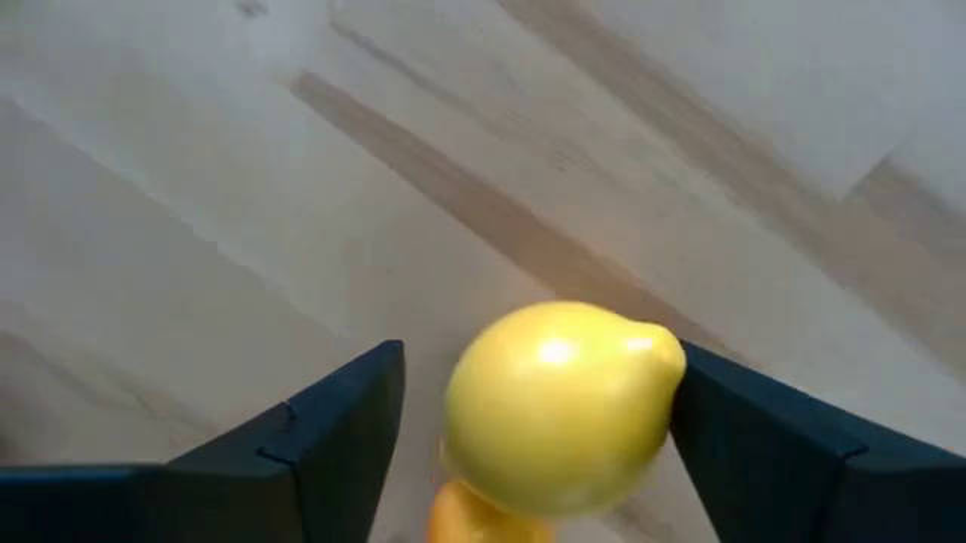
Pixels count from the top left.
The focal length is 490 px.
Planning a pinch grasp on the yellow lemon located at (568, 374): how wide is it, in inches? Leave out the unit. 1.7
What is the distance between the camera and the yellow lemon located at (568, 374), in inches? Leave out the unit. 3.5
